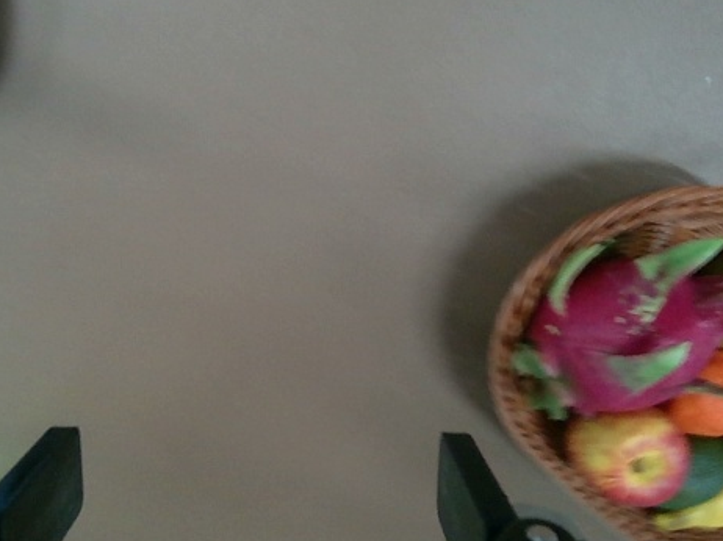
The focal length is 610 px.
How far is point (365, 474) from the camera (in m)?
0.54
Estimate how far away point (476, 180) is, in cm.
44.7
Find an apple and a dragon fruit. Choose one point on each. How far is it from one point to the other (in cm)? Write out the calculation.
Apple: at (633, 454), depth ≈ 39.8 cm
Dragon fruit: at (626, 332), depth ≈ 36.4 cm
Offset across the image ≈ 8.9 cm
Depth offset = 39.8 - 36.4 = 3.4 cm
Distance = sqrt(offset across the image^2 + depth offset^2) = sqrt(8.9^2 + 3.4^2) = 9.5 cm
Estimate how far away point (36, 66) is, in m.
0.44
